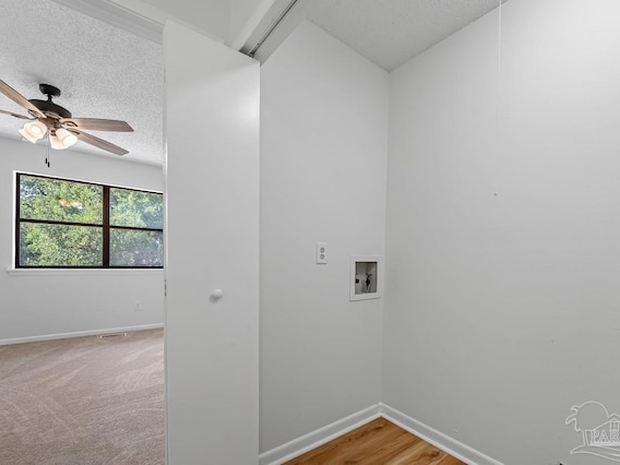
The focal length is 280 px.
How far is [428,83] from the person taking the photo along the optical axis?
1.83m

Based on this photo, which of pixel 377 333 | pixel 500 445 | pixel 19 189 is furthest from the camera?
pixel 19 189

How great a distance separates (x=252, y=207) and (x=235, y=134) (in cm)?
34

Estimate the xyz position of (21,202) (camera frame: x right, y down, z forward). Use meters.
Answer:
(-3.89, -0.41, 3.91)

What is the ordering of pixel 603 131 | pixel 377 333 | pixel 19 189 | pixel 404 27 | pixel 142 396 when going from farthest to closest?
pixel 19 189 → pixel 142 396 → pixel 377 333 → pixel 404 27 → pixel 603 131

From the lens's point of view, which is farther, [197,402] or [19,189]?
[19,189]

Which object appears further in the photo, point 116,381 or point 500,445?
point 116,381

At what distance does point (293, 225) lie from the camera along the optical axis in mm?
1627

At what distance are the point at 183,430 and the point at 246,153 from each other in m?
1.20

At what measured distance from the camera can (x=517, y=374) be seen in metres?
1.37

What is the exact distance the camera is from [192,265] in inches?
45.9

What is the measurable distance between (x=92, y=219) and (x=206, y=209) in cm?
424

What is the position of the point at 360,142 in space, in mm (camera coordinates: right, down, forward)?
(364, -635, 1937)

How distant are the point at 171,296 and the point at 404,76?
206 centimetres

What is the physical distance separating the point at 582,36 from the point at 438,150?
2.55ft

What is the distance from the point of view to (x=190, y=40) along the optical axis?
3.92 feet

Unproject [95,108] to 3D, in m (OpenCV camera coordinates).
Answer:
(-2.24, -1.30, 3.00)

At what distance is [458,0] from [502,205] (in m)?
1.15

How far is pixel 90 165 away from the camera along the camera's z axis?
427cm

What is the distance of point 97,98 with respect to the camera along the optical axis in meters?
2.79

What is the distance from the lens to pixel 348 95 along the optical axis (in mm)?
1871

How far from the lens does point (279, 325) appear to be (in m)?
1.58
